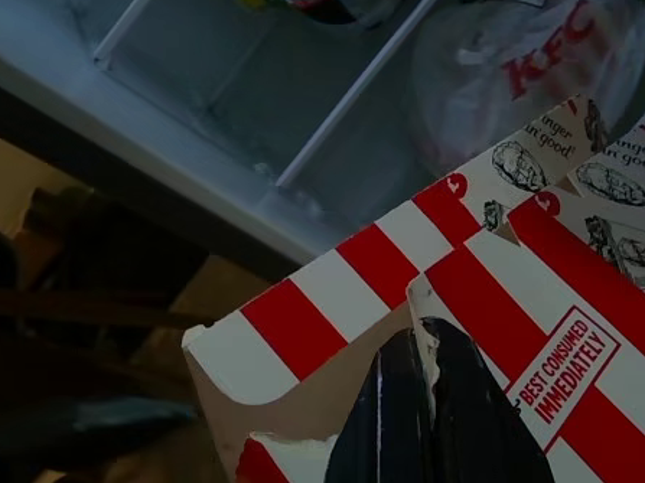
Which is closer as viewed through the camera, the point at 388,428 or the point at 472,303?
the point at 388,428

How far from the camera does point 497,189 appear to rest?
164mm

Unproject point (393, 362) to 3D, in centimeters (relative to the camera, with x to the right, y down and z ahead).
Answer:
(1.2, 2.0, 9.5)

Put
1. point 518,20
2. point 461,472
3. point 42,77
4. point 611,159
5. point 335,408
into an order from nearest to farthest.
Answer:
point 461,472, point 335,408, point 611,159, point 42,77, point 518,20

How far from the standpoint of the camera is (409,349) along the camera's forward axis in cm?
9.9

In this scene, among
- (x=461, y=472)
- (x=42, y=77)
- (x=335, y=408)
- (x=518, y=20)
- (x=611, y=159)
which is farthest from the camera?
(x=518, y=20)

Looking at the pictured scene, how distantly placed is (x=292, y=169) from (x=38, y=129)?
18.1 centimetres

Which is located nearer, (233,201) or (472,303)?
(472,303)

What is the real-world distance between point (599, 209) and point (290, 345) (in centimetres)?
9.8

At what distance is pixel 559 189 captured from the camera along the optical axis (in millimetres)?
163

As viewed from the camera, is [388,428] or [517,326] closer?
[388,428]

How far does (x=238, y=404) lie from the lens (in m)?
0.117

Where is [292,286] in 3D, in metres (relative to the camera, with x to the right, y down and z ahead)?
(-0.007, 0.010, 0.135)

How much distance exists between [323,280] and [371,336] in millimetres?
18

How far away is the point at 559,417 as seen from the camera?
0.122 meters

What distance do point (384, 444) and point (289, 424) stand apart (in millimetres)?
41

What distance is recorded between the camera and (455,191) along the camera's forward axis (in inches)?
6.38

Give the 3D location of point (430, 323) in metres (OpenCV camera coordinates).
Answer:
(0.020, 0.015, 0.107)

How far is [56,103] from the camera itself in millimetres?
289

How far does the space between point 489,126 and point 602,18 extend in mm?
111

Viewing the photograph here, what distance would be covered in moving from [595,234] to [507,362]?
5.2 centimetres

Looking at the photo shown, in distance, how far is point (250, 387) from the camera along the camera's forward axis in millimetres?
119

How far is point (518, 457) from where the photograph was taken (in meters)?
0.075
